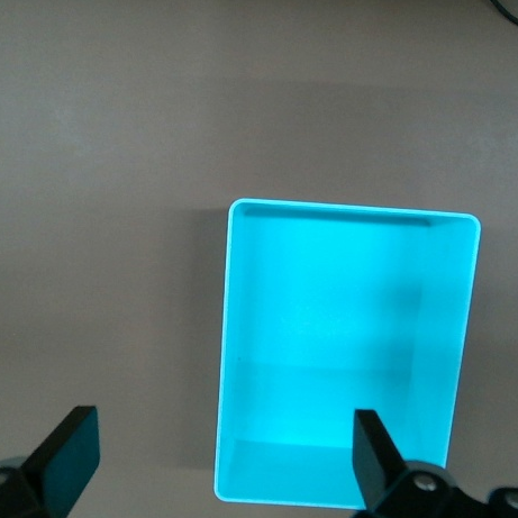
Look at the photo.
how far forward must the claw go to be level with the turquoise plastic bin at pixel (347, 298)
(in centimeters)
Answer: approx. 35.8 cm
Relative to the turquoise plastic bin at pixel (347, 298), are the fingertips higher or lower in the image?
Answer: lower
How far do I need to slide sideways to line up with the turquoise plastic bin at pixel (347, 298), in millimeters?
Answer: right by 121 mm
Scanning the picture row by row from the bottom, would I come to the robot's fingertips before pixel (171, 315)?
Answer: yes
